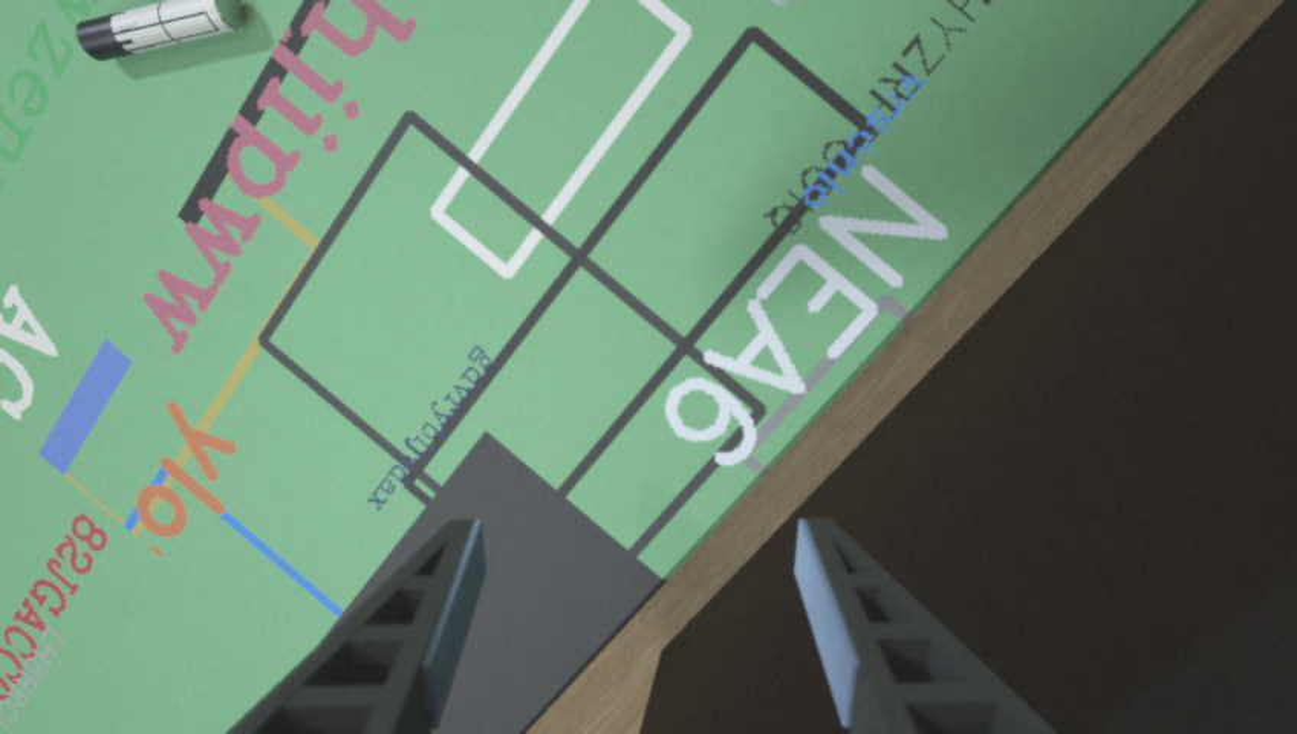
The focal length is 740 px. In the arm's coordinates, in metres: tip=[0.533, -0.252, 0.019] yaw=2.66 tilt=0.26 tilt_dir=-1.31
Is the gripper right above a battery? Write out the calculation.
Battery: at (156, 26)
Where the gripper would land: (689, 432)
Offset right in the picture: about -0.143 m
Offset up in the picture: about 0.108 m
Picture right, in the arm's axes = (cos(yaw), sin(yaw)) = (cos(2.66), sin(2.66)) = (-0.886, 0.463)
Picture up, in the arm's axes = (-sin(yaw), cos(yaw)) = (-0.463, -0.886)
Move = offset right * picture right + offset up * picture up = -0.143 * (-0.886, 0.463) + 0.108 * (-0.463, -0.886) = (0.077, -0.162) m
New position = tip + move = (0.533, -0.252) + (0.077, -0.162) = (0.610, -0.414) m
Length of the move = sqrt(0.077^2 + (-0.162)^2) = 0.179 m
Lined up (within 0.02 m)? 0.179 >= 0.02, so no
